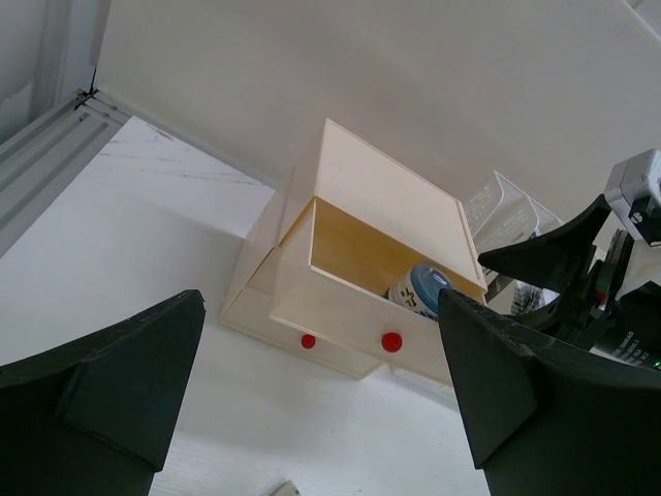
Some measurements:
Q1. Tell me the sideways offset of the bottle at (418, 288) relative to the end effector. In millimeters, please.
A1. 88 mm right

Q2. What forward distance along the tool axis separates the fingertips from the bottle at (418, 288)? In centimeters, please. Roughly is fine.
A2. 14 cm

